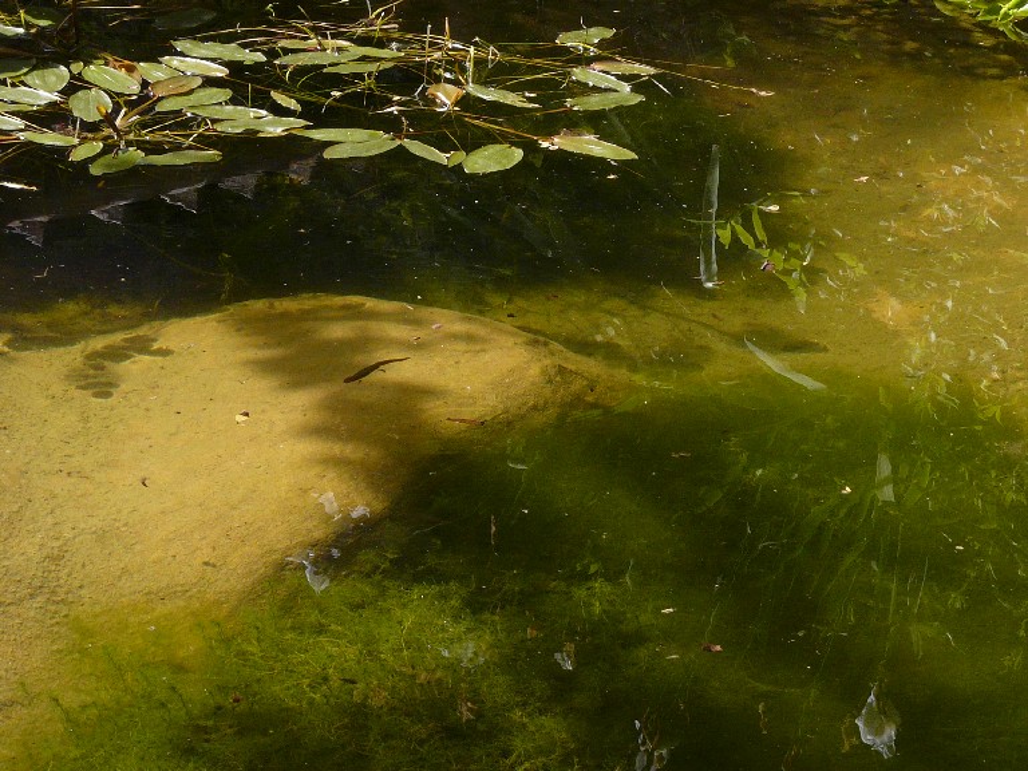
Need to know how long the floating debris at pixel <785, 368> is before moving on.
0.3 feet
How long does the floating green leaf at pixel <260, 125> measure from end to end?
0.3 feet
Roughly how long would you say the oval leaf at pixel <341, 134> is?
0.3 feet
